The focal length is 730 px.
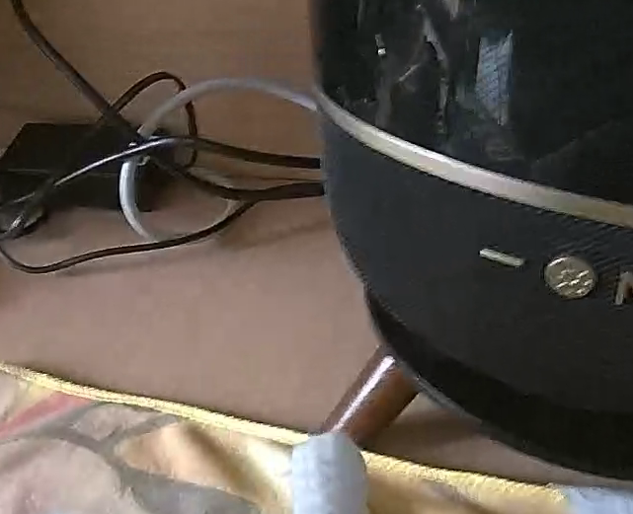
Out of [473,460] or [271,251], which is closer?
[473,460]

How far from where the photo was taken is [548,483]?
10.16 inches

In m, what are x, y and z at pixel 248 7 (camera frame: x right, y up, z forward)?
(-0.039, 0.150, 0.421)

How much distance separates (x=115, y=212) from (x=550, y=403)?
32.8 centimetres

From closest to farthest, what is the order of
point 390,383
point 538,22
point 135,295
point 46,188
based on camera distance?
point 538,22 < point 390,383 < point 135,295 < point 46,188

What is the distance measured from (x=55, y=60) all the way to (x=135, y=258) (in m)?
0.160

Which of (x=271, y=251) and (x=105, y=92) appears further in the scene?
(x=105, y=92)

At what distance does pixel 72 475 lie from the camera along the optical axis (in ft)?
0.933

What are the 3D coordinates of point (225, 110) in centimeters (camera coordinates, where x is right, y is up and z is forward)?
(-5.1, 8.6, 41.9)

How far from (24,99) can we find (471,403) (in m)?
0.402

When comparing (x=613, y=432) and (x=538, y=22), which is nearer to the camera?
(x=538, y=22)

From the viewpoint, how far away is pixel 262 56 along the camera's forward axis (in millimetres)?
436

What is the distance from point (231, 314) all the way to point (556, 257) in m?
0.223

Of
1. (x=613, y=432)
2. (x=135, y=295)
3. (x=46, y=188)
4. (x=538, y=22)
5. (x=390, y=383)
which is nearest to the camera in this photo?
(x=538, y=22)

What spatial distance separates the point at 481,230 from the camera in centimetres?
18.0

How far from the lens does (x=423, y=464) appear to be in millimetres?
273

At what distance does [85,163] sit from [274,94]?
0.449 ft

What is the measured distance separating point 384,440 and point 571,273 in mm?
139

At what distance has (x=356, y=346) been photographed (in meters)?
0.339

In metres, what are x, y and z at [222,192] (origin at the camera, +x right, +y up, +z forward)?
(-0.050, 0.036, 0.401)

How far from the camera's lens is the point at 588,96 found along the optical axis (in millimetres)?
159

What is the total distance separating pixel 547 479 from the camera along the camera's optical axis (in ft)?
0.857

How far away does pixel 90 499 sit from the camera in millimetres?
273
